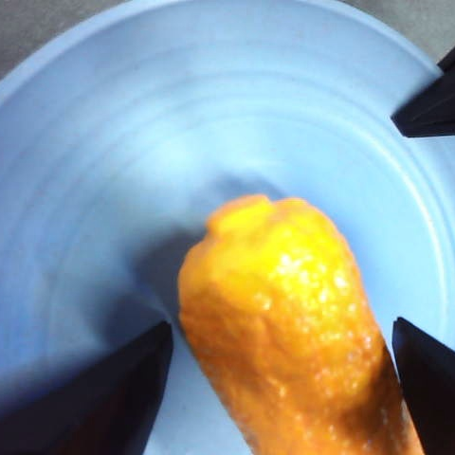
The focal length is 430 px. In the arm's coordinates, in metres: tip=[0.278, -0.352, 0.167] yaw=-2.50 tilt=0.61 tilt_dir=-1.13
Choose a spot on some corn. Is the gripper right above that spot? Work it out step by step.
Corn: at (286, 322)
Going straight down, the gripper lands at: (287, 331)
Offset right in the picture ~ -0.003 m
Offset up in the picture ~ 0.002 m
Picture right, in the arm's axes = (cos(yaw), sin(yaw)) = (cos(-2.50), sin(-2.50)) = (-0.801, -0.598)
Picture up, in the arm's axes = (-sin(yaw), cos(yaw)) = (0.598, -0.801)
Move = offset right * picture right + offset up * picture up = -0.003 * (-0.801, -0.598) + 0.002 * (0.598, -0.801) = (0.004, 0.000) m
New position = tip + move = (0.278, -0.352) + (0.004, 0.000) = (0.282, -0.352) m
Distance to move = sqrt(0.004**2 + 0.000**2) = 0.004 m
Lined up (within 0.02 m)? 0.004 < 0.02, so yes
